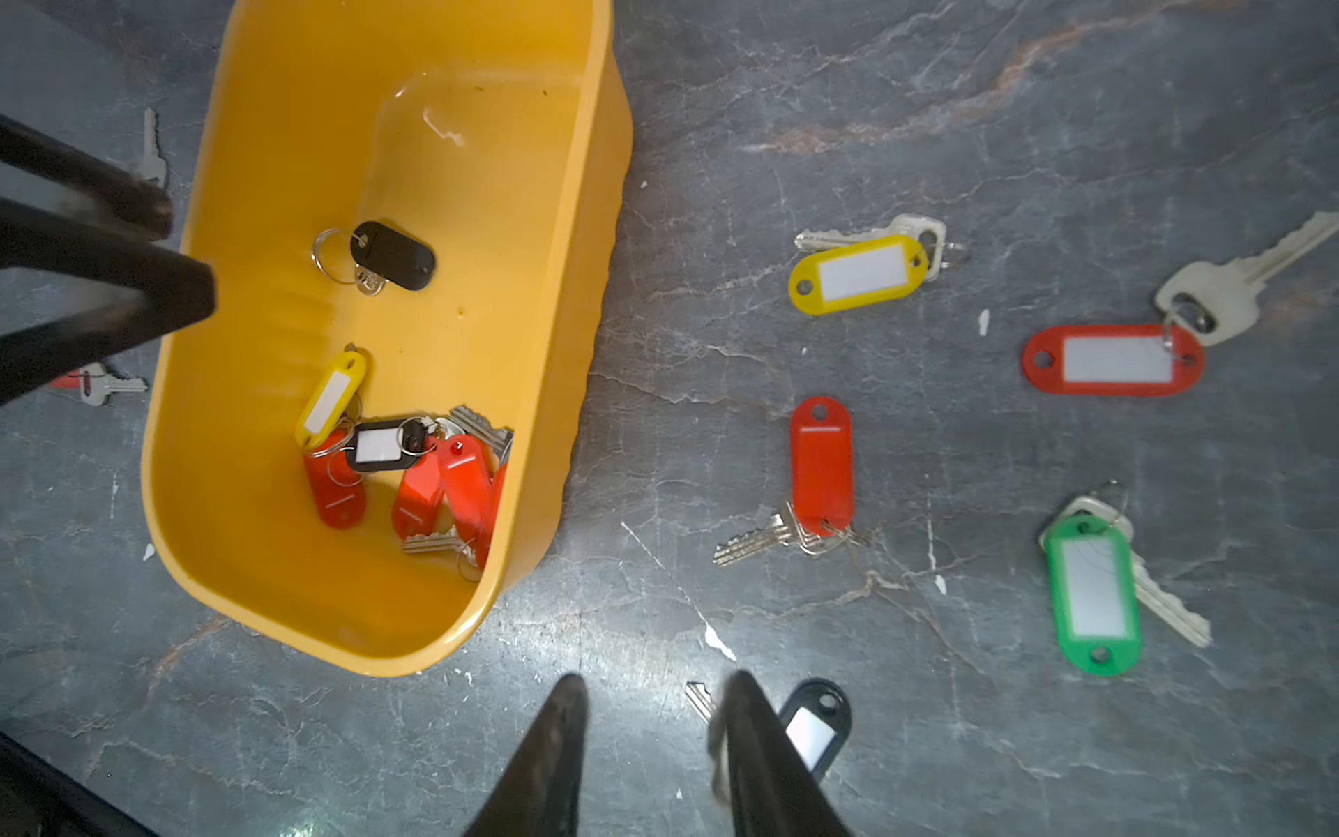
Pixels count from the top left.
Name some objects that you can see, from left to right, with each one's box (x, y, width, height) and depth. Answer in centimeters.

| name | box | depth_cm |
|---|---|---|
| yellow plastic bin | [142, 0, 490, 676] | 22.5 |
| yellow key tag | [295, 350, 72, 100] | 23.2 |
| red key tag | [303, 430, 63, 99] | 23.0 |
| black key tag | [345, 418, 83, 55] | 22.1 |
| black key tag | [350, 221, 85, 70] | 22.8 |
| red key tag | [391, 439, 54, 101] | 22.0 |
| red key tag | [437, 435, 55, 121] | 21.2 |
| silver metal key | [448, 405, 66, 59] | 21.3 |
| silver metal key | [684, 681, 31, 43] | 18.9 |
| silver metal key | [713, 513, 85, 54] | 18.3 |
| black key tag | [778, 679, 74, 103] | 17.5 |
| yellow key tag | [789, 235, 141, 81] | 17.5 |
| red key tag | [791, 396, 63, 141] | 17.7 |
| silver metal key | [794, 214, 170, 68] | 17.6 |
| red key tag | [1022, 324, 182, 73] | 15.5 |
| silver metal key | [1038, 495, 174, 153] | 15.0 |
| green key tag | [1045, 515, 97, 161] | 15.5 |

